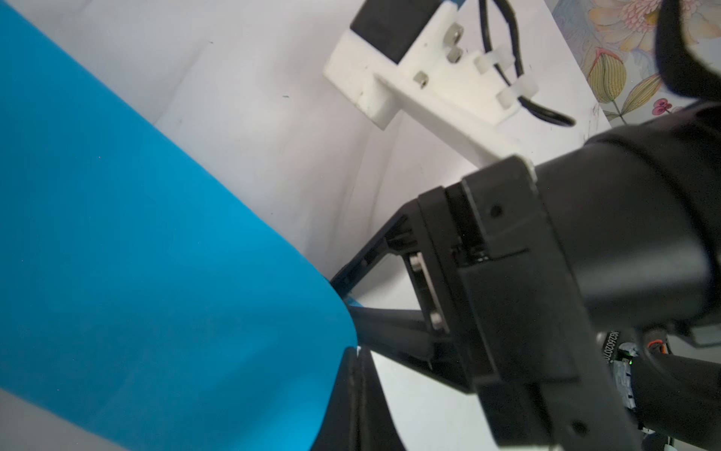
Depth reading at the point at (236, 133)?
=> 0.140 m
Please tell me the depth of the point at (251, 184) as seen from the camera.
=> 0.139 m
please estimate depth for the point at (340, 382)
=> 0.076 m
